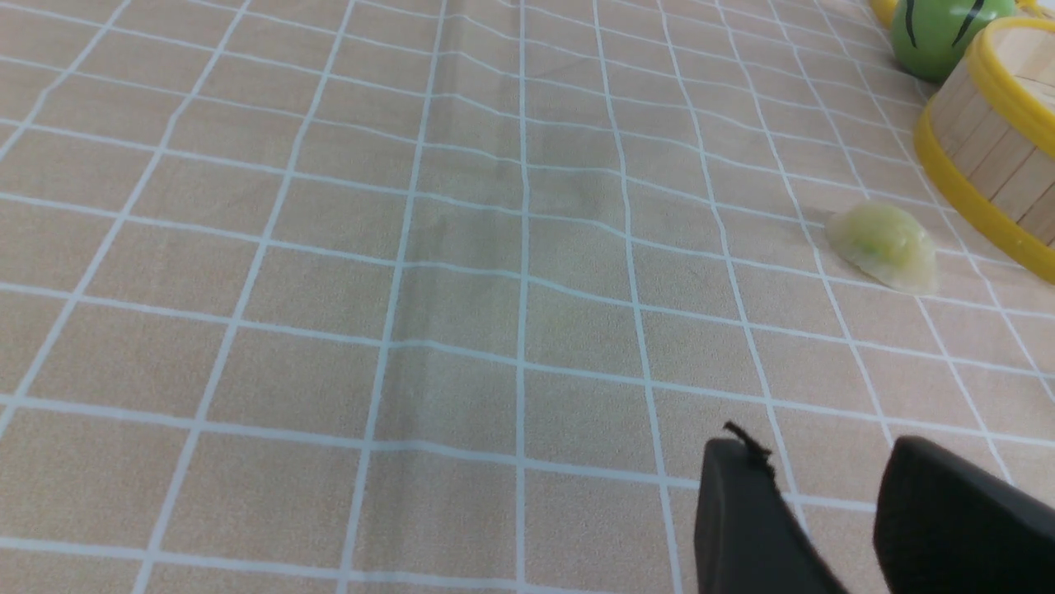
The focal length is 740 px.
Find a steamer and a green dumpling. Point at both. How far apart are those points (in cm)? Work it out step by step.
Steamer: at (990, 141), depth: about 40.6 cm
Green dumpling: at (883, 246), depth: about 35.2 cm
Offset in the image plane: about 10.3 cm
Depth offset = 40.6 - 35.2 = 5.4 cm
Total distance = sqrt(offset in the image plane^2 + depth offset^2) = sqrt(10.3^2 + 5.4^2) = 11.6 cm
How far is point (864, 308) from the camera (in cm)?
33.3
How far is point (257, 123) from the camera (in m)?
0.31
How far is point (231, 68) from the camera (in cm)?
33.4
